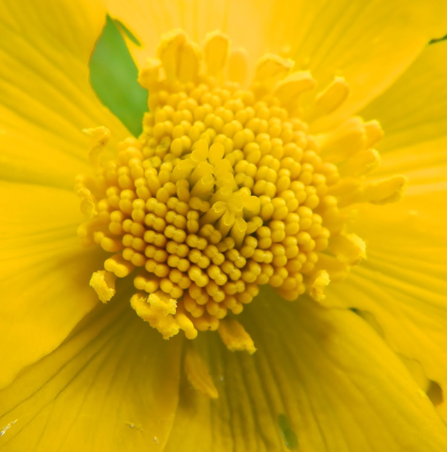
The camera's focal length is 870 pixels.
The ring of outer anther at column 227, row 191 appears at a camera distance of 4.3 centimetres.
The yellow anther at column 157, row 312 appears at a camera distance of 4.2 centimetres.
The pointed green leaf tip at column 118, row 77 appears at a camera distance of 5.2 centimetres.
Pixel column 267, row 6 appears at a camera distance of 5.2 centimetres.
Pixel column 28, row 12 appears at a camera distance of 4.6 centimetres.
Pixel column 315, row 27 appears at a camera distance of 5.2 centimetres.
